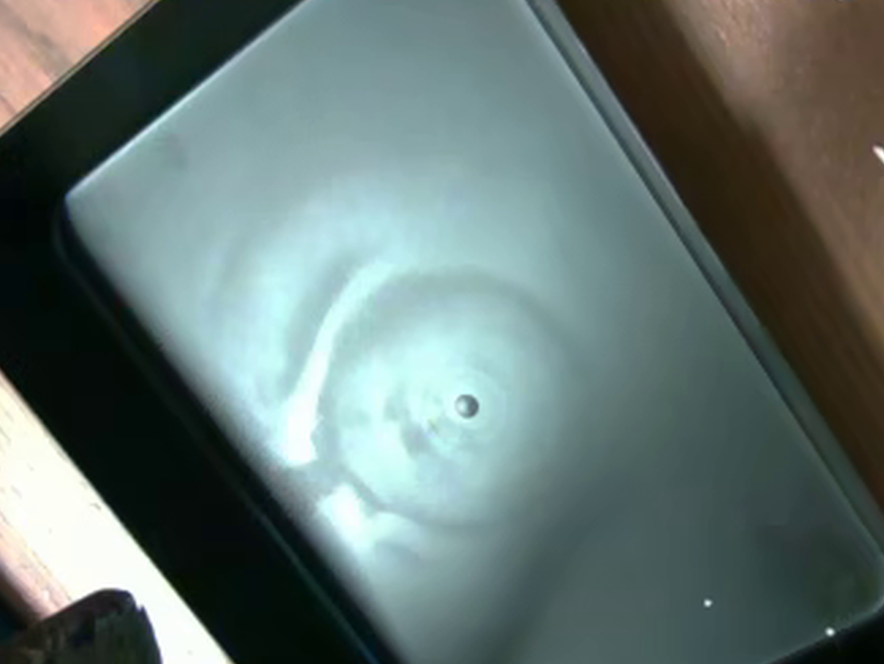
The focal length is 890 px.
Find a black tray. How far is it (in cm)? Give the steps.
Position in the image: (335, 281)
Edge pixels: (172, 579), (701, 239)
Span in the image = √((701 - 172)² + (579 - 239)²) = 629 px
Real span ≈ 18.6 cm
Distance = focal length × real span / span in the image = 890 × 18.6 / 629 = 26.3 cm
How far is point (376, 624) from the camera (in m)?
0.300
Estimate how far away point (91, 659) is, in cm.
8.8
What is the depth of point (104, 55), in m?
0.222
